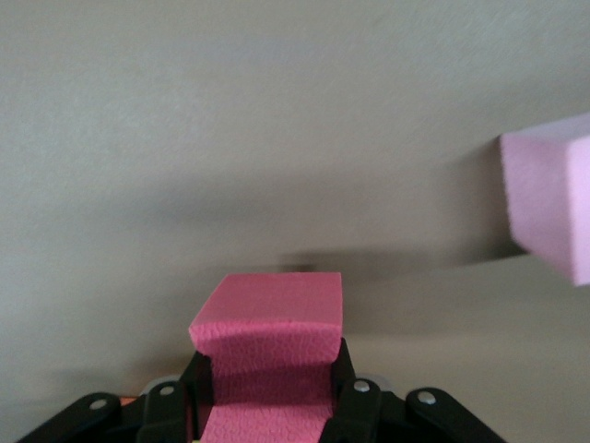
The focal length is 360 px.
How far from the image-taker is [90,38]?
0.668 ft

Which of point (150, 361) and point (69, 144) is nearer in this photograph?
point (69, 144)

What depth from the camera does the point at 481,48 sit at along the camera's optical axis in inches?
6.91

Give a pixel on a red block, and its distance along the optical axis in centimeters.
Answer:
(268, 318), 13.3 centimeters

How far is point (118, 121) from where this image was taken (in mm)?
216

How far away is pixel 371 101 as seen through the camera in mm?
191

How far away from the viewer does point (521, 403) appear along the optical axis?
0.752 ft

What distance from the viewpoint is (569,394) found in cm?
22.2

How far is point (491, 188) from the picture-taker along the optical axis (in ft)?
0.639

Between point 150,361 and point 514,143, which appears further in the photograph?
point 150,361

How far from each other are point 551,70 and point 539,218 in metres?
0.074

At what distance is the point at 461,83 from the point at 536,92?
37 mm

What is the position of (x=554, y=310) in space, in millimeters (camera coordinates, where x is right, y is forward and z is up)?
(152, 209, -52)

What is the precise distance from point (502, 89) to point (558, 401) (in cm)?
19.7

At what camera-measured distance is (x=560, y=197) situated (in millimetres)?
144

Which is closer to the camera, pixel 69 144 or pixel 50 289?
pixel 69 144

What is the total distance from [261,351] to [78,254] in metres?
0.185

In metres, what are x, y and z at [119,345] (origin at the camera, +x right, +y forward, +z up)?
(-0.135, 0.269, -0.093)
